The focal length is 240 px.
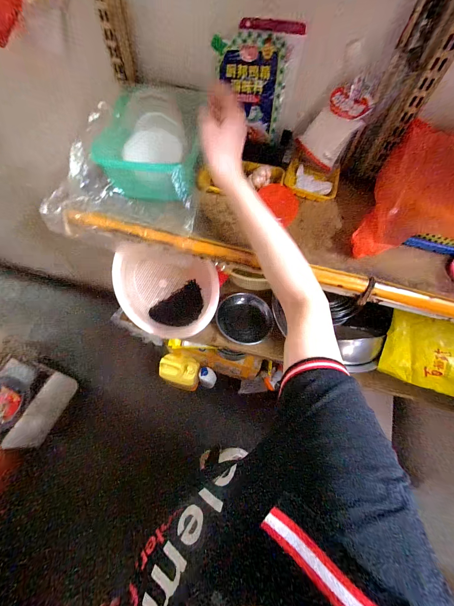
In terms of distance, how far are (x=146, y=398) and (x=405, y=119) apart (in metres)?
1.561

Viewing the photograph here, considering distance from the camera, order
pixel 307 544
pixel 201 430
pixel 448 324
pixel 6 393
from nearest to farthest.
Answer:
pixel 307 544
pixel 448 324
pixel 6 393
pixel 201 430

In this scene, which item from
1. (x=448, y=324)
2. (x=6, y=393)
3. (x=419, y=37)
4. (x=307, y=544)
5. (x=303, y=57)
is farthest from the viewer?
(x=6, y=393)

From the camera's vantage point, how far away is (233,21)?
445 mm

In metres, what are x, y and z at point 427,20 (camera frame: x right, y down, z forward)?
(0.309, -0.435, 0.365)

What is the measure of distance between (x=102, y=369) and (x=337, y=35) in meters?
1.711

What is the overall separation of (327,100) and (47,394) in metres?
1.491

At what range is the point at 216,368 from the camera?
1.231 meters

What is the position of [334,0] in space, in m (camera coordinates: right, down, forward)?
(0.183, -0.513, 0.402)

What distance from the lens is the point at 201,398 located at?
4.362ft

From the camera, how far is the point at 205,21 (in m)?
0.452

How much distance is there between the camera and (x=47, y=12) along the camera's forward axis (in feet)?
1.598

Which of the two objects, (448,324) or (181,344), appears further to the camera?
(181,344)

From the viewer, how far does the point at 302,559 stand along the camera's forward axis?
0.459 ft

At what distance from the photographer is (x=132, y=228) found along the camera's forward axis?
451 mm

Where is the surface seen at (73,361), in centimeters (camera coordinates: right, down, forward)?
(-91.2, 35.0, 141.0)

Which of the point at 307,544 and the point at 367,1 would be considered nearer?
the point at 307,544

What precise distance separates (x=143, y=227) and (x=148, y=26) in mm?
400

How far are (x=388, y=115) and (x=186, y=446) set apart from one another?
148.3cm

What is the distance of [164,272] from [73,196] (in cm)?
32.1

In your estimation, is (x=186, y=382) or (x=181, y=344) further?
(x=186, y=382)

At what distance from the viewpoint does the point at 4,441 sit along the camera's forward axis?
0.939 m

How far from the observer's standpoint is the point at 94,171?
0.425 meters
